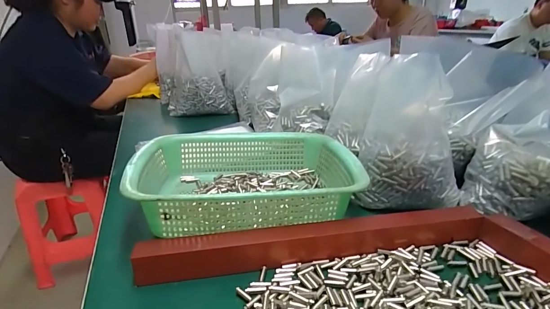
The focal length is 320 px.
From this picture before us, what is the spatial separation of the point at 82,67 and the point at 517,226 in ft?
3.799

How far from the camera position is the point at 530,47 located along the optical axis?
88.18 inches

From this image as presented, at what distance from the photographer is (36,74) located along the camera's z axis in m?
1.025

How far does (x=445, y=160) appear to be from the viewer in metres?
0.418

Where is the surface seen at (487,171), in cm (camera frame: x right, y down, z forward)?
(28.4, 2.3, 42.3)

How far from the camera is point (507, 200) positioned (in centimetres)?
40.6

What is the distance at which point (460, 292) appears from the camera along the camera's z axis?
0.316m

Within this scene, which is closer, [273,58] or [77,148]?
[273,58]

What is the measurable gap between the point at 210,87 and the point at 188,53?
0.499 feet

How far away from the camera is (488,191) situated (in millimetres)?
418

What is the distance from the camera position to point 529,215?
404 mm

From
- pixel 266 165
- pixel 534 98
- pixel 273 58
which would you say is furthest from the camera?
pixel 273 58

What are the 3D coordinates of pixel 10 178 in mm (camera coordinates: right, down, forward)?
(-978, 91, 1172)

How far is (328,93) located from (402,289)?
15.64 inches

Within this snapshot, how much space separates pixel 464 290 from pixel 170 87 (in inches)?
37.96

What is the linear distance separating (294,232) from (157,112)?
2.676 ft

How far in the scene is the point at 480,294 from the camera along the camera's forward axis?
1.027 ft

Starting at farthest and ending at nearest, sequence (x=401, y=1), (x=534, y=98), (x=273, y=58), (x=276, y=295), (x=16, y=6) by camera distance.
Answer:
(x=401, y=1) → (x=16, y=6) → (x=273, y=58) → (x=534, y=98) → (x=276, y=295)

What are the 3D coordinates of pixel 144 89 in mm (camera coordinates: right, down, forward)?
(-486, -244, 1184)

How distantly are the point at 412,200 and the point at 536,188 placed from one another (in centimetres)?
13.8

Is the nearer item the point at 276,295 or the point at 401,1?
the point at 276,295

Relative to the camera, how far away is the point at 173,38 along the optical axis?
952mm
